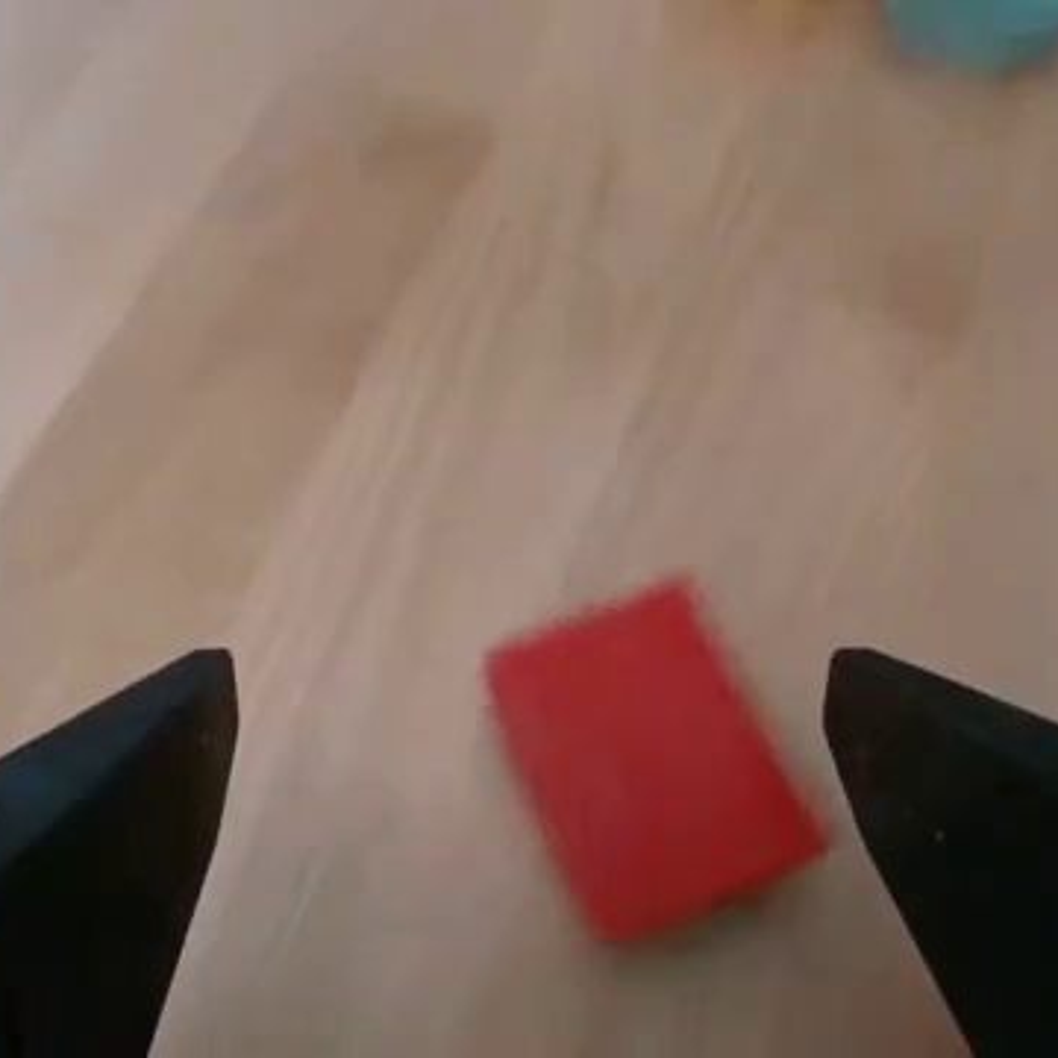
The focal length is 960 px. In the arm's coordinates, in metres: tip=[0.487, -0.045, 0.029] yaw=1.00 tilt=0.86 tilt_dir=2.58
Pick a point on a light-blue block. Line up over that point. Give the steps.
Light-blue block: at (994, 42)
Where the gripper would land: (519, 732)
Error right in the image ≈ 0.097 m
Error up in the image ≈ 0.136 m
Image right, in the arm's axes = (cos(yaw), sin(yaw)) = (cos(1.00), sin(1.00)) = (0.540, 0.841)
Image up, in the arm's axes = (-sin(yaw), cos(yaw)) = (-0.841, 0.540)
Move = error right · image right + error up · image up = 0.097 · (0.540, 0.841) + 0.136 · (-0.841, 0.540) = (-0.062, 0.155) m
Goal = tip + move = (0.487, -0.045) + (-0.062, 0.155) = (0.425, 0.110) m
Length of the move = √((-0.062)² + 0.155²) = 0.167 m
Lined up before the move (within 0.02 m)? 0.167 ≥ 0.02, so no
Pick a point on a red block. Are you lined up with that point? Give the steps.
Red block: at (680, 827)
Where the gripper would land: (519, 732)
Error right in the image ≈ 0.018 m
Error up in the image ≈ -0.012 m
Image right, in the arm's axes = (cos(yaw), sin(yaw)) = (cos(1.00), sin(1.00)) = (0.540, 0.841)
Image up, in the arm's axes = (-sin(yaw), cos(yaw)) = (-0.841, 0.540)
Move = error right · image right + error up · image up = 0.018 · (0.540, 0.841) + (-0.012) · (-0.841, 0.540) = (0.020, 0.009) m
Goal = tip + move = (0.487, -0.045) + (0.020, 0.009) = (0.507, -0.036) m
Length of the move = √(0.020² + 0.009²) = 0.022 m
Lined up (within 0.02 m)? 0.022 ≥ 0.02, so no
